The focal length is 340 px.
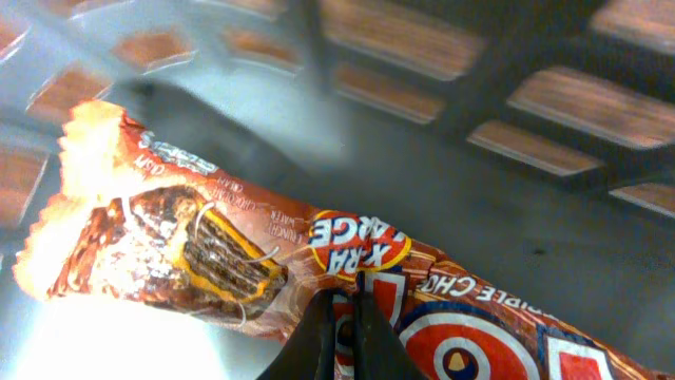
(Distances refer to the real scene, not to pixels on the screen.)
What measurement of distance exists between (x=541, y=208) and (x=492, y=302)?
0.06 m

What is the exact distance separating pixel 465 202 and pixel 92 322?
15.7 centimetres

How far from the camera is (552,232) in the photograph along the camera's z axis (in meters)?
0.13

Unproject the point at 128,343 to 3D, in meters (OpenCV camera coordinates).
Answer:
(-0.086, 0.062, 0.138)

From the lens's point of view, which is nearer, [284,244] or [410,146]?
[284,244]

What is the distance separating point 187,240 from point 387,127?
8.4 cm

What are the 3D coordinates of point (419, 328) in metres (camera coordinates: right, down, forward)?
(0.021, 0.036, 0.089)

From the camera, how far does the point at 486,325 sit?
0.294ft

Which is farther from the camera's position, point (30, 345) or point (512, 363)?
point (30, 345)

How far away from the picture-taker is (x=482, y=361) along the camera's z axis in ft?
0.29

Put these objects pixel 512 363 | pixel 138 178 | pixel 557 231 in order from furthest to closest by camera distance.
pixel 557 231 > pixel 138 178 > pixel 512 363

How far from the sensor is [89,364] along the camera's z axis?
14.1 centimetres

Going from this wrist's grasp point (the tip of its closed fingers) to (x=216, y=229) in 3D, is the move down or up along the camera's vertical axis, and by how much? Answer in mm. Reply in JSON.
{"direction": "up", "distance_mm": 22}

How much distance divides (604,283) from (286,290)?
0.12 meters

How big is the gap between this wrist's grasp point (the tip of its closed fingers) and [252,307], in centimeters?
2.5

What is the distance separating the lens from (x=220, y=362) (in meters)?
0.14

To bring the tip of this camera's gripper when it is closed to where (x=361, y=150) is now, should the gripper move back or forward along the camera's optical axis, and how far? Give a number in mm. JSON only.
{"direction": "forward", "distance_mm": 43}

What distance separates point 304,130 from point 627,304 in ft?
0.46

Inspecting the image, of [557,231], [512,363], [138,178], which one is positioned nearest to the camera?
[512,363]

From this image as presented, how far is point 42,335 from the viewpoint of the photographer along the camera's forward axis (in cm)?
13.9

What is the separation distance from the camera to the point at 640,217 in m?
0.13

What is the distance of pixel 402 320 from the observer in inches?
3.55

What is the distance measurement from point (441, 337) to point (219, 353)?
0.09 m

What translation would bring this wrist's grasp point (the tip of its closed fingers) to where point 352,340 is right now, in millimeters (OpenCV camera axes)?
(4, 5, -7)

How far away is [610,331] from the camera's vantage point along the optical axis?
129 millimetres

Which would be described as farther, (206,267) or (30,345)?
(30,345)

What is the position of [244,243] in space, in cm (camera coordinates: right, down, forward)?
(-2.8, 1.6, 10.1)
